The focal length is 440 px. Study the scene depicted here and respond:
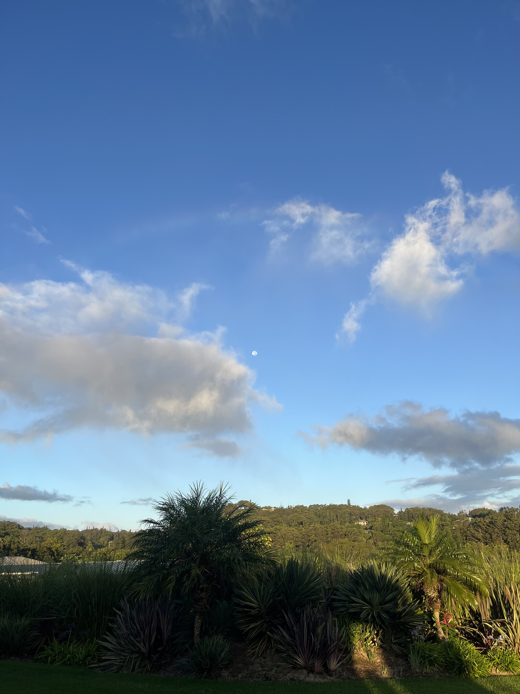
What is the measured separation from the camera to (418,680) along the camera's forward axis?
9.52 metres

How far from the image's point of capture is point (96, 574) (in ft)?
47.2

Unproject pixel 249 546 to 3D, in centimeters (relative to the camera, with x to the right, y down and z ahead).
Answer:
(-29, 532, 1178)

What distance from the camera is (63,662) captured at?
37.9ft

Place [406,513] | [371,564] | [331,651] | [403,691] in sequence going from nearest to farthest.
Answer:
[403,691] < [331,651] < [371,564] < [406,513]

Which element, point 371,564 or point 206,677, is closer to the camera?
point 206,677

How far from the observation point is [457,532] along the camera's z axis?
1548cm

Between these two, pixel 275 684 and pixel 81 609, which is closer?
pixel 275 684

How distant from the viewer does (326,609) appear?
12133 mm

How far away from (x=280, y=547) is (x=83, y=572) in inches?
275

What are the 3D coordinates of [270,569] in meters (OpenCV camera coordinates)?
(0.29, 6.05, 12.02)

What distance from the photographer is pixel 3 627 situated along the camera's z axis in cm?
1257

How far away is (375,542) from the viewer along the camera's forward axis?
1918 inches

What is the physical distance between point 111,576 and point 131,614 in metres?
3.24

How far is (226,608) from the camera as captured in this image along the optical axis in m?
12.3

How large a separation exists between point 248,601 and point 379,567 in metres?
4.16

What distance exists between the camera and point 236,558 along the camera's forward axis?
11.0m

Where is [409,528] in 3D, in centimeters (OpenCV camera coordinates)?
(458, 556, 1351)

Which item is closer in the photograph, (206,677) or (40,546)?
(206,677)

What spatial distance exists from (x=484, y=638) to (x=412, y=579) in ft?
6.88

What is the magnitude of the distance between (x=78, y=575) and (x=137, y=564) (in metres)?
2.98

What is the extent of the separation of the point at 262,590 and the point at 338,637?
207 cm

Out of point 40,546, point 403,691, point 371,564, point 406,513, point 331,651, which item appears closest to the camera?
point 403,691
